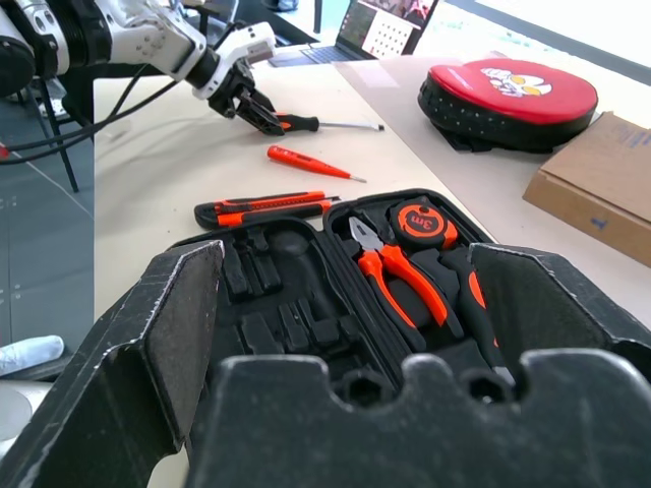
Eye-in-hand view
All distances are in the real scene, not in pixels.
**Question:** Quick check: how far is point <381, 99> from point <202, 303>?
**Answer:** ~61.5 cm

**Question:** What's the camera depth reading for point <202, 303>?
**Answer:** Close to 8.4 cm.

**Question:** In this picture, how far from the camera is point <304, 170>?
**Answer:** Depth: 47.7 cm.

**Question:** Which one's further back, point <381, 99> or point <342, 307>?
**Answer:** Looks like point <381, 99>.

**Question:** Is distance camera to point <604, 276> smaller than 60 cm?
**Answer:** yes

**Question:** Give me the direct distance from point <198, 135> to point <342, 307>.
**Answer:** That's roughly 31.9 cm.

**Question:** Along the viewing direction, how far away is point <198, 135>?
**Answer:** 51.1 cm from the camera.

